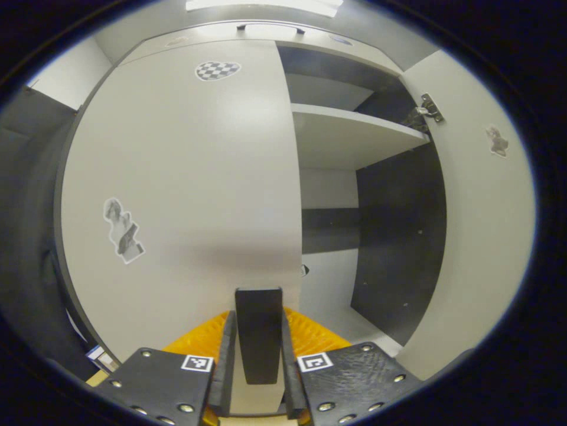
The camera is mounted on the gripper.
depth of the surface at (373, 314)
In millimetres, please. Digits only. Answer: 416
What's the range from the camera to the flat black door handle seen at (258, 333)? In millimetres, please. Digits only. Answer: 106
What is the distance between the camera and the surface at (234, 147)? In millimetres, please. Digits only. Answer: 144
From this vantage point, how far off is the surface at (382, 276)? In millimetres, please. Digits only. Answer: 418
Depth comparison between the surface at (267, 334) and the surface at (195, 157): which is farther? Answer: surface at (195, 157)
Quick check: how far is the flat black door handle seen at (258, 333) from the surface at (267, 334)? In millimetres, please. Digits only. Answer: 6
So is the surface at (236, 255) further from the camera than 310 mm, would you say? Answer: No.
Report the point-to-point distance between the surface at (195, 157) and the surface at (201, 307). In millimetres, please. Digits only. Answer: 147
